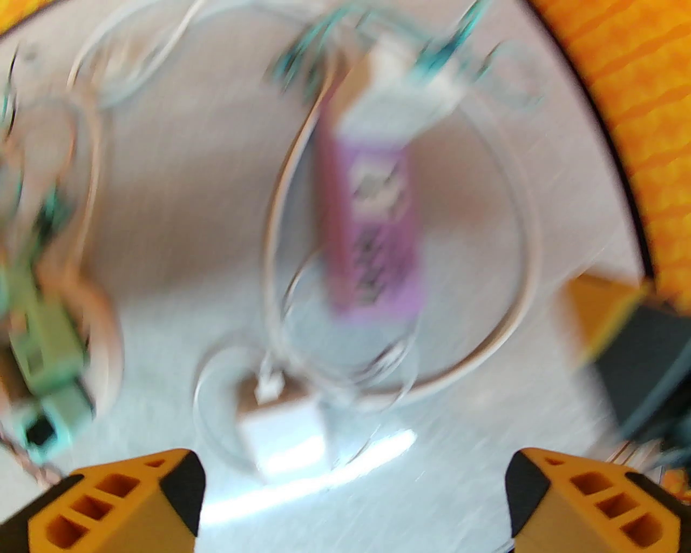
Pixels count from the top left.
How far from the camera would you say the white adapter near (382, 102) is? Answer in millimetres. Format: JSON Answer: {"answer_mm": 171}
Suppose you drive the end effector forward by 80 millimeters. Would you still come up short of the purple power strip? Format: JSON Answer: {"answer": true}
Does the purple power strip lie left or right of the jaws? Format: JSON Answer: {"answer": "right"}
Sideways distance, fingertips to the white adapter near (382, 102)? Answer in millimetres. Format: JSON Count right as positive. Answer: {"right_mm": 31}
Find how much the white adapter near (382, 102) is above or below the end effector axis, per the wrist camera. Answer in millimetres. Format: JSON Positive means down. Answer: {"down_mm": -92}
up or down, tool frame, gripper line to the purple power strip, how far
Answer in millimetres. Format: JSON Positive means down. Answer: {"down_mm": -37}
